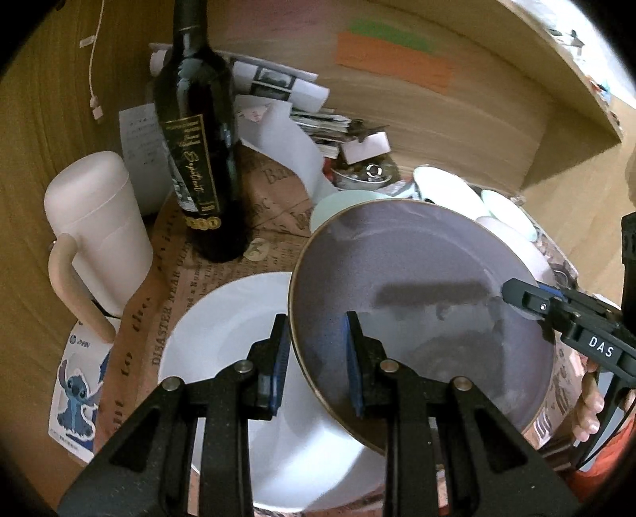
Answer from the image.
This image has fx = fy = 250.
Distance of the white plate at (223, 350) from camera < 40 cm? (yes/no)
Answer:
Yes.
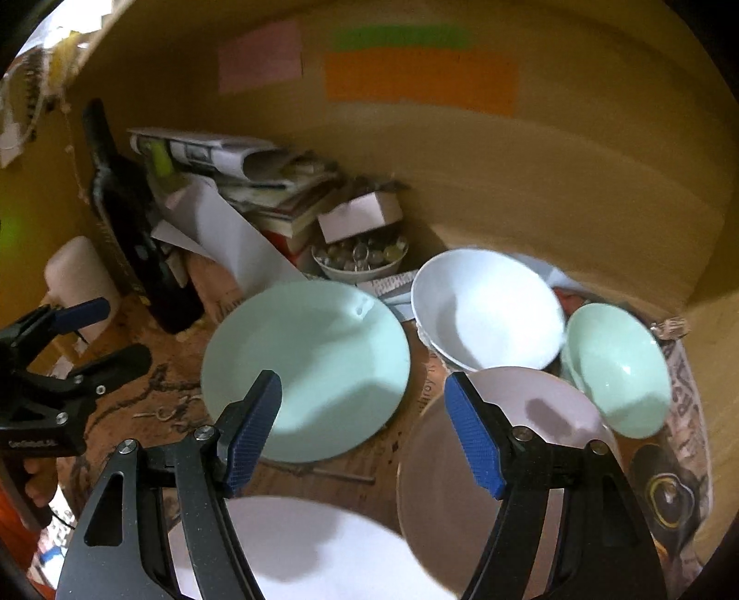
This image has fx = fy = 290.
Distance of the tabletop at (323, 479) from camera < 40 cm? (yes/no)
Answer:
Yes.
